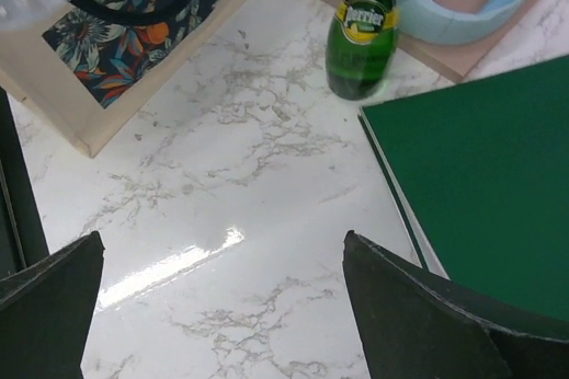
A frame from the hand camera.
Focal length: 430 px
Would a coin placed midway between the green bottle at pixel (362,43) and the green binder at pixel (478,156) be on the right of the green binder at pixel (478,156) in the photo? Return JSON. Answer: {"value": "no"}
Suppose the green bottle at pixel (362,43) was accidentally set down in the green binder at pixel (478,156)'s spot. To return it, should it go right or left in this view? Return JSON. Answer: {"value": "left"}
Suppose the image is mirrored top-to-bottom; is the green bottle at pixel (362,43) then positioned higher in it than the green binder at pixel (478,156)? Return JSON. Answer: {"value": "no"}
